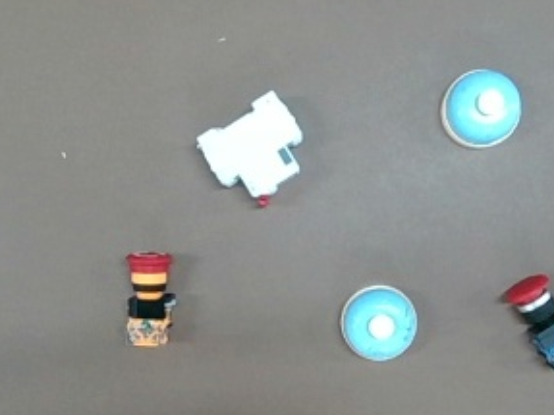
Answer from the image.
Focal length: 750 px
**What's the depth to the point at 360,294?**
I'd say 632 millimetres.

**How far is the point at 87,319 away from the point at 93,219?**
Roughly 88 millimetres.

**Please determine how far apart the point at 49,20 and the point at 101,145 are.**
Looks like 114 millimetres.

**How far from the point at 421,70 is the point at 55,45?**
Approximately 312 millimetres.

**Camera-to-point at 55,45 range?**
I'd say 658 millimetres.

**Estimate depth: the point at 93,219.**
The point at 93,219 sits about 652 millimetres away.

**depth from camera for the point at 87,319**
650 millimetres.

